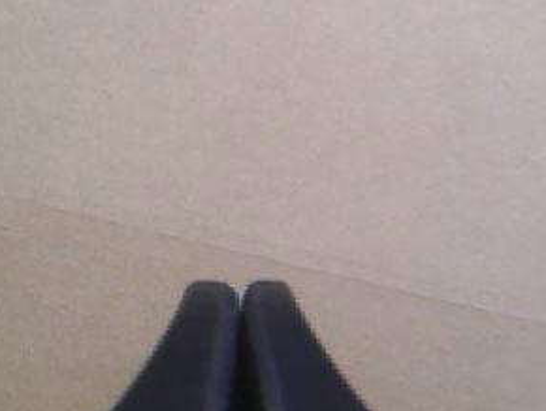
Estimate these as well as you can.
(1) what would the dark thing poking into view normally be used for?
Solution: it's used for grabbing and holding things.
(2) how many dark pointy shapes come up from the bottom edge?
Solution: two of them
(3) How far apart, point to point, are point (x=249, y=57) and the spot at (x=194, y=34)?
Solution: about 21 mm
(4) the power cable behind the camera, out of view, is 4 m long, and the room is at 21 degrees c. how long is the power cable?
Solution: the power cable is 4 m long.
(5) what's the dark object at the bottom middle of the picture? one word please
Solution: gripper
(6) What is the depth value of point (x=441, y=361)?
Solution: about 293 mm
(7) For this image, determine the depth of the spot at (x=194, y=34).
Solution: about 315 mm
